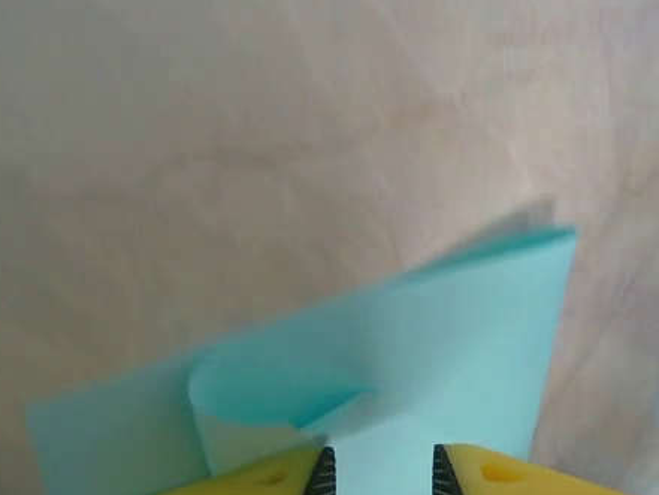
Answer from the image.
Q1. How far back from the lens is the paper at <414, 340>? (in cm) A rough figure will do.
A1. Maybe 10 cm.

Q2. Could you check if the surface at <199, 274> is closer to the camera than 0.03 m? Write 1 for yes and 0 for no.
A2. 0

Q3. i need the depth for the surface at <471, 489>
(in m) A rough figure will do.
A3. Looks like 0.07 m.

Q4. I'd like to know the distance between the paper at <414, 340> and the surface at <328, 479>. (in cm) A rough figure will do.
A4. Looks like 3 cm.

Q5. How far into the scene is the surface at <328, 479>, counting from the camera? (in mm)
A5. Roughly 85 mm.

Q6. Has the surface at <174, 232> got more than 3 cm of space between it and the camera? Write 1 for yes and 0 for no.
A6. 1

